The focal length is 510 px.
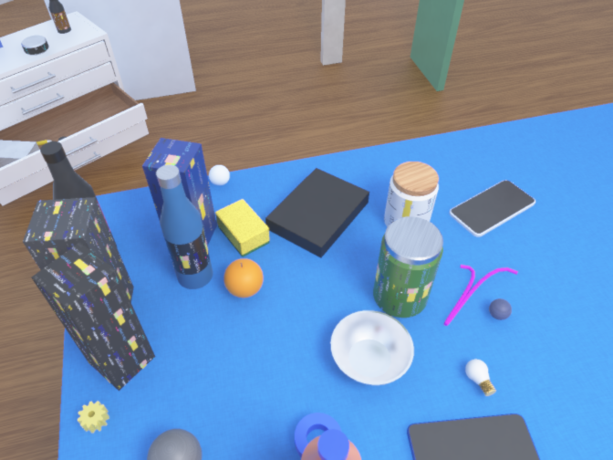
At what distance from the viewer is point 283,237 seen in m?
0.914

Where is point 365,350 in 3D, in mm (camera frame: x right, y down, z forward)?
(87, 178, 766)

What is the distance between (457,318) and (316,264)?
24.3 centimetres

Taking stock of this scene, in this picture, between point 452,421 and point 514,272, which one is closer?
point 452,421

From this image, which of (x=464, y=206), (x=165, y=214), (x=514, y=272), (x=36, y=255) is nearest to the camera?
(x=36, y=255)

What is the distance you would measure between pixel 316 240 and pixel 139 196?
14.51 inches

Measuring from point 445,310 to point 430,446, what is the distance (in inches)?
8.67

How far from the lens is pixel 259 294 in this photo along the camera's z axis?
836 mm

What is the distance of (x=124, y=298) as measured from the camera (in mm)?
639

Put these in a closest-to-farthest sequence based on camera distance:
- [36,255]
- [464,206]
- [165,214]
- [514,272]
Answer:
[36,255], [165,214], [514,272], [464,206]

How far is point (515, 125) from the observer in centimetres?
113.2

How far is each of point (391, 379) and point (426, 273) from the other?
153 millimetres

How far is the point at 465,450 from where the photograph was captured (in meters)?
0.666

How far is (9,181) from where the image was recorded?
172.3 centimetres

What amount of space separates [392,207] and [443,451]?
0.390 meters

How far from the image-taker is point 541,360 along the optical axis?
76.0 cm

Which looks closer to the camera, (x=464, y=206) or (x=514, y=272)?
(x=514, y=272)

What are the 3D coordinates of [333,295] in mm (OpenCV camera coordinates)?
(44, 106, 835)

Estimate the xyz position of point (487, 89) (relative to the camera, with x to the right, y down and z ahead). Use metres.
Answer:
(0.850, -0.657, 2.436)

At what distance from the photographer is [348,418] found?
701mm

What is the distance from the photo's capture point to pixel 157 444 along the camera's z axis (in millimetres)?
617

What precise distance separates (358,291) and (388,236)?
0.151 metres
